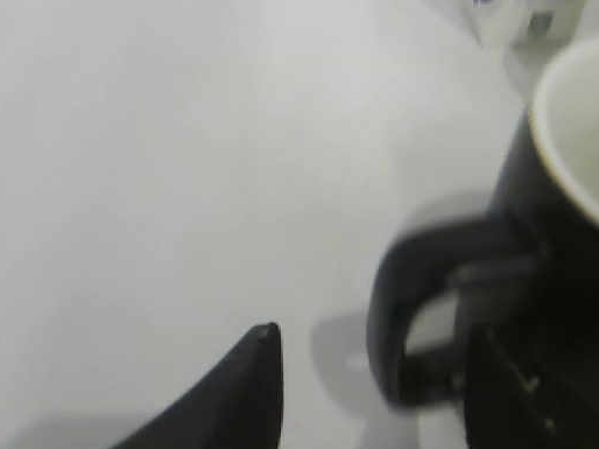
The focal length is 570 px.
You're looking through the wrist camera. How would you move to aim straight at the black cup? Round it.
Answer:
0.04m to the right and 0.03m up.
